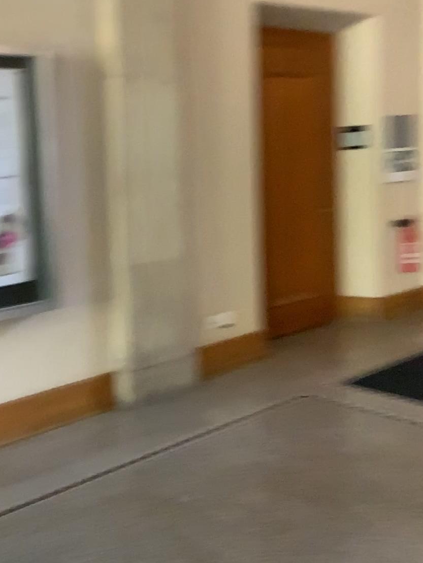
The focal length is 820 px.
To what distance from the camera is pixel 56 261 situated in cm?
487

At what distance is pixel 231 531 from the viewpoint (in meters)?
3.54

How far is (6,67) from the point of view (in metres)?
4.46

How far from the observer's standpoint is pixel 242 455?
4366 millimetres

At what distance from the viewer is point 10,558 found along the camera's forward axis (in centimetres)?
335

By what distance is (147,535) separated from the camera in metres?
3.52

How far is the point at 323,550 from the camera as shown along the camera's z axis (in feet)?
11.1

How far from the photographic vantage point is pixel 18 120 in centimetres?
455

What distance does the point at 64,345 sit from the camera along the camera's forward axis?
500 centimetres
